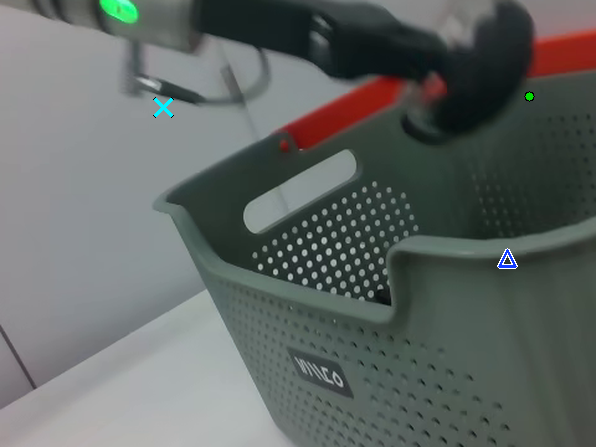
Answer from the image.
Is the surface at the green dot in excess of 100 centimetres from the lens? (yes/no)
No.

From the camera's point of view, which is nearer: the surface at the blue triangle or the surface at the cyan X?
The surface at the blue triangle.

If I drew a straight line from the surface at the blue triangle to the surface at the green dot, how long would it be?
30.3 centimetres.

